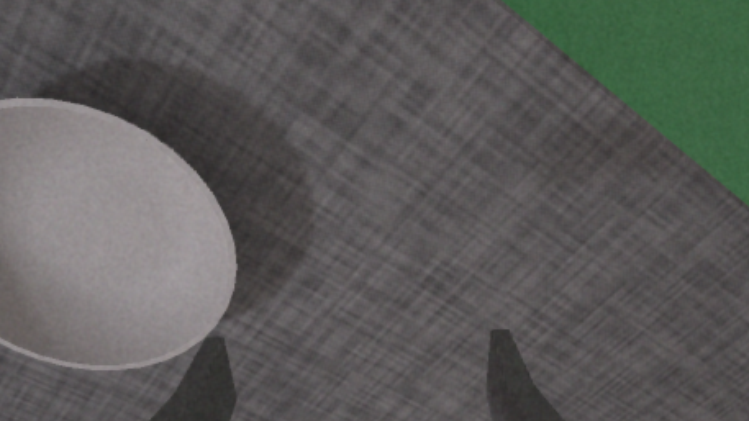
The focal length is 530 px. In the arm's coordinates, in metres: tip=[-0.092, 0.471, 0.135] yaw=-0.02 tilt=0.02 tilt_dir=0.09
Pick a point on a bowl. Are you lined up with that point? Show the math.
Bowl: at (66, 233)
Going straight down, the gripper lands at: (363, 191)
Error right in the image: about -0.135 m
Error up in the image: about -0.014 m
Image right, in the arm's axes = (cos(yaw), sin(yaw)) = (cos(-0.02), sin(-0.02)) = (1.000, -0.020)
Image up, in the arm's axes = (-sin(yaw), cos(yaw)) = (0.020, 1.000)
Move = error right * image right + error up * image up = -0.135 * (1.000, -0.020) + (-0.014) * (0.020, 1.000) = (-0.135, -0.011) m
Target = tip + move = (-0.092, 0.471) + (-0.135, -0.011) = (-0.227, 0.460) m
Distance to move = sqrt((-0.135)^2 + (-0.011)^2) = 0.135 m
Lined up (within 0.02 m)? 0.135 >= 0.02, so no
